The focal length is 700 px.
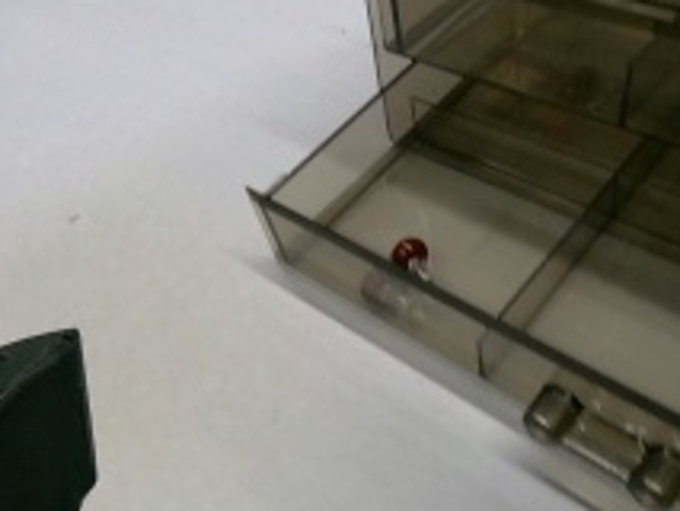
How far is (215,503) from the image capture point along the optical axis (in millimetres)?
167

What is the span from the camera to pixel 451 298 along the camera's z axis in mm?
158

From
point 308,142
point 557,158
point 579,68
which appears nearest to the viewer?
point 579,68

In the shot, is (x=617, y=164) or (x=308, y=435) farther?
(x=617, y=164)

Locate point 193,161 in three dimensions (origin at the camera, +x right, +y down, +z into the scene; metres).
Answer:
(-0.054, -0.035, 0.264)

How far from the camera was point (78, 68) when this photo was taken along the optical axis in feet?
1.08

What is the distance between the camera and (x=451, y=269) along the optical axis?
0.665ft

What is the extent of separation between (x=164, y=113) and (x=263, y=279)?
0.362ft

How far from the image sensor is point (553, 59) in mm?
177

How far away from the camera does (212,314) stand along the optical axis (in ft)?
0.69

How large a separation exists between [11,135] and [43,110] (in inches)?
0.72

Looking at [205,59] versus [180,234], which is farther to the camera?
[205,59]

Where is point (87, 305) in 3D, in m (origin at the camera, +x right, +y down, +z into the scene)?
(-0.080, 0.016, 0.223)

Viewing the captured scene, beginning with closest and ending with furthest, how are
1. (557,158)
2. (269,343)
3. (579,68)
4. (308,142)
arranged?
(579,68), (269,343), (557,158), (308,142)

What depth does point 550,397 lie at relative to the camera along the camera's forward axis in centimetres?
14.7

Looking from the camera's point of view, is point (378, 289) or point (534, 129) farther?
point (534, 129)

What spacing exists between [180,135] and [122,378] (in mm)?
113

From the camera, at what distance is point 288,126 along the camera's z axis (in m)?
0.27

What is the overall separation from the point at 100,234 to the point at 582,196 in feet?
0.53

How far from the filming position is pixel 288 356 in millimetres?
194

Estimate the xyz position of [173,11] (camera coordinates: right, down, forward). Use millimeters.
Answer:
(-81, -119, 350)

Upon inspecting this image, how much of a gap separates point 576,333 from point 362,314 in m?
0.06
